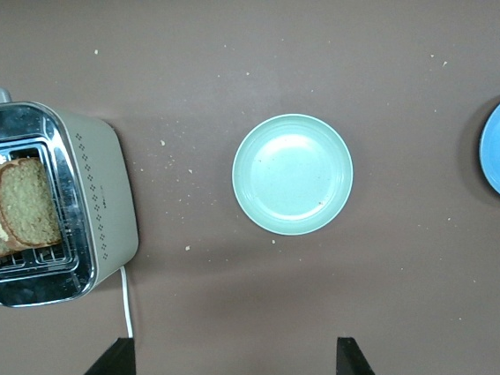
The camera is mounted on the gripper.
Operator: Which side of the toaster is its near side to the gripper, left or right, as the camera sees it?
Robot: right
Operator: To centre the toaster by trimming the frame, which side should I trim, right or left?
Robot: right
